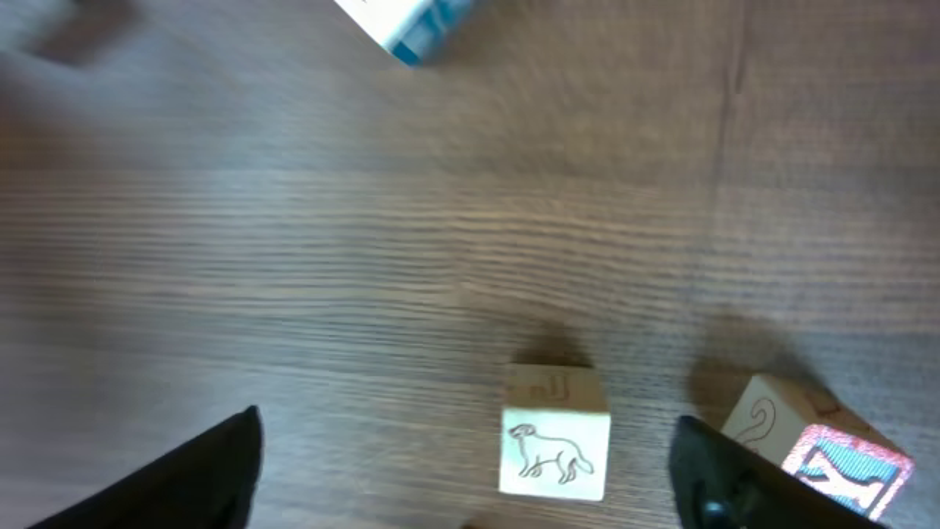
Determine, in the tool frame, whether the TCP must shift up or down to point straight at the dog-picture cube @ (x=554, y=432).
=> Down.
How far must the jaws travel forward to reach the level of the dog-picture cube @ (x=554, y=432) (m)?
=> 0.030 meters.
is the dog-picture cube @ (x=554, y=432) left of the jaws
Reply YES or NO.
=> NO.
